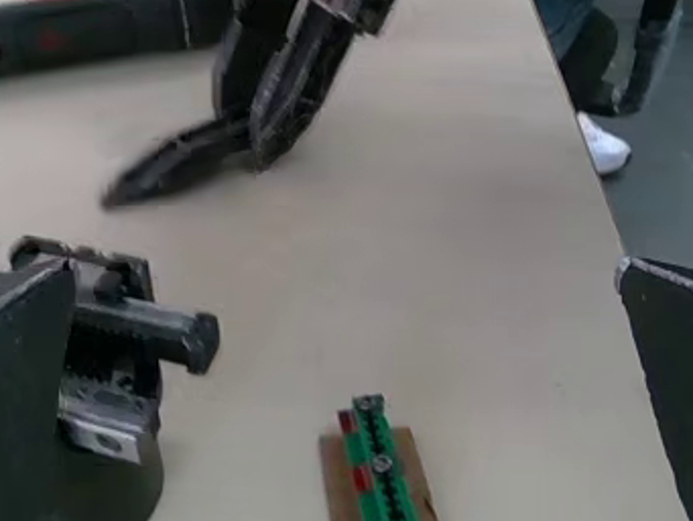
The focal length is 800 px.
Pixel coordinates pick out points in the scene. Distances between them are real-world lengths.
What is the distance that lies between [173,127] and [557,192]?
0.17 m

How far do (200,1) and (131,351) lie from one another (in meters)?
0.26

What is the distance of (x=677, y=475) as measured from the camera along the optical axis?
93 millimetres

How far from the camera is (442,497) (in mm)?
216

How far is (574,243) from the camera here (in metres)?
0.30

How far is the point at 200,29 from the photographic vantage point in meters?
0.39

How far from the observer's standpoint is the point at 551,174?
331mm

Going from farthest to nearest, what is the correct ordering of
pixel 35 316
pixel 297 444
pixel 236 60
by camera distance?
pixel 236 60 > pixel 297 444 > pixel 35 316

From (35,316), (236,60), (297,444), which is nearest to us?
(35,316)

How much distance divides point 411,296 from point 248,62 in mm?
117

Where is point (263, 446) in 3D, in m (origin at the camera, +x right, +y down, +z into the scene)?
(-0.024, 0.053, 0.226)

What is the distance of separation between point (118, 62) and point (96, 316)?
26.1 centimetres

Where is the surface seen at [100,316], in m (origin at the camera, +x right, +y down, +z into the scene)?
(-0.056, 0.013, 0.174)

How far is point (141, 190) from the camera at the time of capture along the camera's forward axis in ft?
1.00

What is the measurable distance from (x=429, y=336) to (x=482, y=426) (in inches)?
1.47

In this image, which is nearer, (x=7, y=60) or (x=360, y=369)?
(x=360, y=369)

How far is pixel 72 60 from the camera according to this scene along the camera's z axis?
15.09 inches

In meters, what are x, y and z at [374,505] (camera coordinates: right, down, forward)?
(0.007, 0.065, 0.211)

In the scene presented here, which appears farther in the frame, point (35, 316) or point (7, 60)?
point (7, 60)

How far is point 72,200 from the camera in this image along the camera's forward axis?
1.003 feet

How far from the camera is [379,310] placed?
10.54 inches

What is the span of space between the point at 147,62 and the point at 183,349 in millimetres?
268
